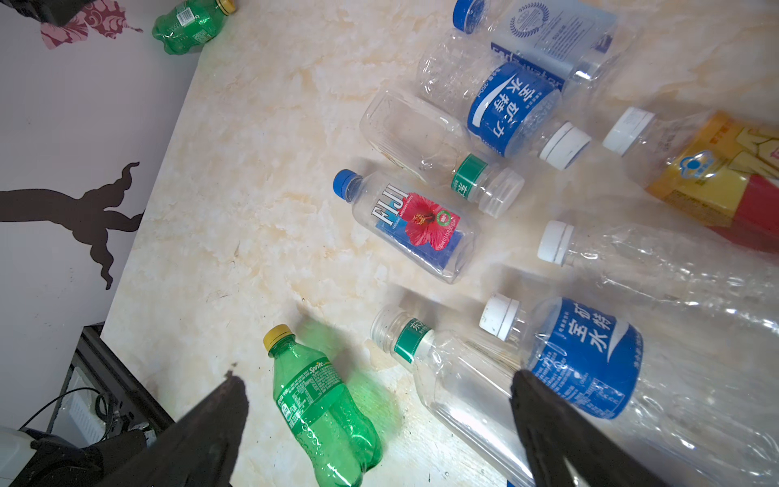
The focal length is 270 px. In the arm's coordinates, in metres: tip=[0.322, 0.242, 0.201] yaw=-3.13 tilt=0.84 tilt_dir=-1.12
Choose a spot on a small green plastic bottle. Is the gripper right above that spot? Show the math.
Small green plastic bottle: at (334, 432)
Spot straight below the gripper: (450, 344)
Gap right in the picture ≈ -0.107 m
Gap up in the picture ≈ -0.072 m
Picture right, in the arm's axes = (cos(yaw), sin(yaw)) = (cos(-3.13), sin(-3.13)) = (-1.000, -0.012)
Picture up, in the arm's axes = (-sin(yaw), cos(yaw)) = (0.012, -1.000)
Move = gap right × picture right + gap up × picture up = -0.107 × (-1.000, -0.012) + (-0.072) × (0.012, -1.000) = (0.106, 0.073) m
Target = tip + move = (0.322, 0.242) + (0.106, 0.073) = (0.428, 0.315) m
Distance to move = √(0.106² + 0.073²) = 0.129 m
Lined up (within 0.02 m)? 0.129 ≥ 0.02, so no
